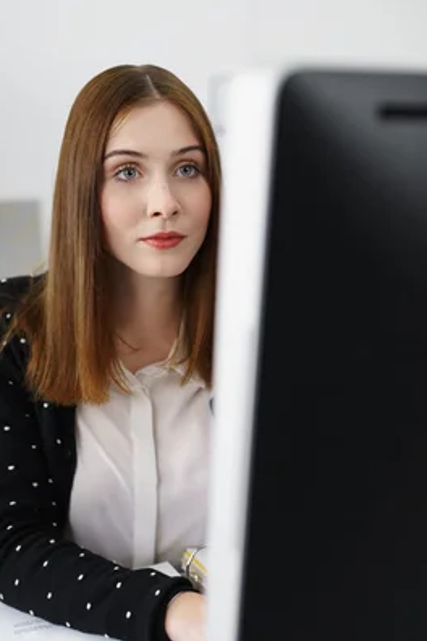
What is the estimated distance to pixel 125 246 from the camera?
1197 millimetres

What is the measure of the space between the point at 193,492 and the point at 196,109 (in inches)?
18.5

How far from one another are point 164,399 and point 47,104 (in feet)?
8.44

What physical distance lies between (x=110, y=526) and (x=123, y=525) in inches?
0.7

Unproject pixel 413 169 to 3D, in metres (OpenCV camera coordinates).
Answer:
(0.09, -0.07, 0.44)

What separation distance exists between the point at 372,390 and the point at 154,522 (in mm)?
828

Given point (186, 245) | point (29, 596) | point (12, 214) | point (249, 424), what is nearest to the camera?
point (249, 424)

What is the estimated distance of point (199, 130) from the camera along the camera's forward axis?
1.23m

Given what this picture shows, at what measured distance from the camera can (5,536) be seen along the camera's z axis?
3.59 ft

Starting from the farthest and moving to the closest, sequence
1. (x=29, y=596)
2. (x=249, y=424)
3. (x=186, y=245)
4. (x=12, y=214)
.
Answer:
(x=12, y=214) → (x=186, y=245) → (x=29, y=596) → (x=249, y=424)

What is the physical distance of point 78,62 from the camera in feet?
12.0

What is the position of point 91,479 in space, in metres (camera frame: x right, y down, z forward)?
(-0.15, 0.19, 1.24)

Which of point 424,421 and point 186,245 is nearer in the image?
point 424,421

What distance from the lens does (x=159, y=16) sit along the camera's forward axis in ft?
12.2

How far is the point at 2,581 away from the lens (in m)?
1.03

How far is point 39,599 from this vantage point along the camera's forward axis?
973mm

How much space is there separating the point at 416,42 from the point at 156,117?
9.70ft

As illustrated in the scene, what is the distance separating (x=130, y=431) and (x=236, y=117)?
877mm

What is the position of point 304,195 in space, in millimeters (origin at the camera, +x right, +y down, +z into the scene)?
(37, -51, 417)

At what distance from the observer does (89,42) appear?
12.0 feet

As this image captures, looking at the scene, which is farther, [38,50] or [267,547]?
[38,50]

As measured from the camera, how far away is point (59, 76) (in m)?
3.66

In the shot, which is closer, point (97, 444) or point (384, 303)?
point (384, 303)
